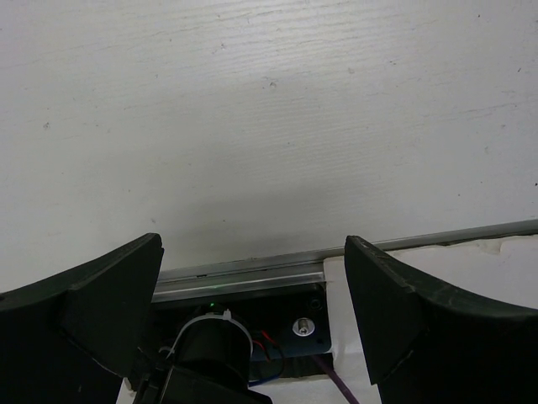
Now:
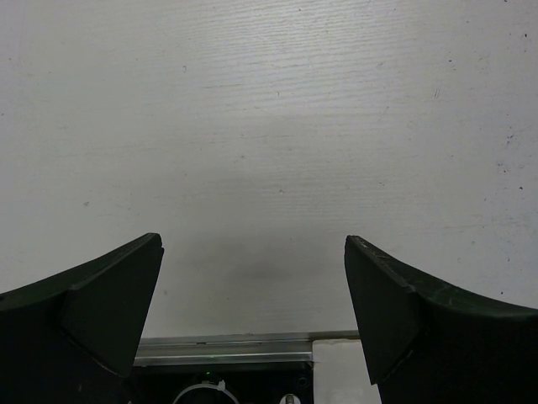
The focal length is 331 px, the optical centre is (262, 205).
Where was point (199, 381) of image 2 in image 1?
[203, 313]
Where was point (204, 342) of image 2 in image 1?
[205, 273]
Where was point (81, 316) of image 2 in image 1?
on the gripper
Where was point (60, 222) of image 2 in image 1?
[23, 153]
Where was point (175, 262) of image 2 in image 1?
[160, 185]
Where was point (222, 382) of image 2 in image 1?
[227, 311]
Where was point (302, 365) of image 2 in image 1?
[313, 286]
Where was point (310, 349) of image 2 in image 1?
[321, 269]
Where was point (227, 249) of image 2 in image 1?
[217, 164]
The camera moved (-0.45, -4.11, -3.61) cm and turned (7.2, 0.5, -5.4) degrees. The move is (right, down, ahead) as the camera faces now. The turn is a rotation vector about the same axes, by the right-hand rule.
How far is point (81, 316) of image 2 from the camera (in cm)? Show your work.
Same point in image 1: it moves with the camera, so can't triangulate
Depth: about 8.6 cm
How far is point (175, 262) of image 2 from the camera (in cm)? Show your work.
Same point in image 1: (160, 185)
Lens distortion: small
Corrected for the turn = (160, 185) rotated by (-7.2, -0.5, 5.4) degrees = (157, 217)
Shift in y = 217 - 262 = -45 px
Pixels from centre = 217 - 205 = 12 px
Depth = (focal length * move down - pixels from centre * move ahead) / shift = (331 * (-4.11) - 12 * (-3.61)) / (-45) = (-1360.41 - (-43.32)) / (-45) = -1317.09 / (-45) = 29.3 cm
